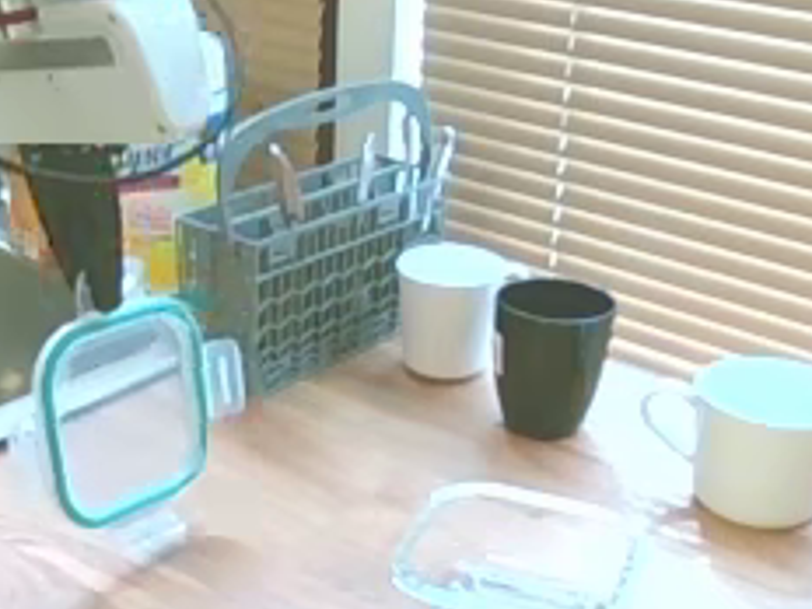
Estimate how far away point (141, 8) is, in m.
0.646
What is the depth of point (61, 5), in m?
0.659
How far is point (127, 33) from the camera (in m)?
0.645
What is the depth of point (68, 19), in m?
0.669
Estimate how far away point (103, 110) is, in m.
0.687
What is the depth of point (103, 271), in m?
0.764
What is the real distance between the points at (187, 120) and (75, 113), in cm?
6.6
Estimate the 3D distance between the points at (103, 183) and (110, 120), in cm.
5.9
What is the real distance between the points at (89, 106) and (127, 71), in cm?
3.8
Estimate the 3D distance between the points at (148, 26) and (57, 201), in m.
0.137
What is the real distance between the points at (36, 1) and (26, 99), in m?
0.065
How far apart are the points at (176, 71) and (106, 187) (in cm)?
10.1
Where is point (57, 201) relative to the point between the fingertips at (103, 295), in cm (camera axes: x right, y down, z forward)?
-2.2, -4.8, -2.9
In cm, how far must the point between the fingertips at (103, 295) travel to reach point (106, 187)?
6.7
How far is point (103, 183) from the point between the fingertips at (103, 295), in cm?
7.0
